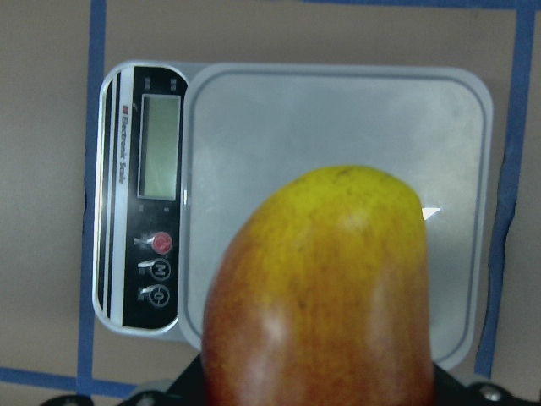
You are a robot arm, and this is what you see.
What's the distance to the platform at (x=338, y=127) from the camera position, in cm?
20.4
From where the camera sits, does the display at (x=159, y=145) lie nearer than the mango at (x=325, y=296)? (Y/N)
N.
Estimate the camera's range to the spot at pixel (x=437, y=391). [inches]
4.3
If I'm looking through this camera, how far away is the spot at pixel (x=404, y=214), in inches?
5.8
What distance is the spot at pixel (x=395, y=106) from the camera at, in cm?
20.3
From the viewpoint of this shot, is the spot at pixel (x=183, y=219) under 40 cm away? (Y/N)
Y.
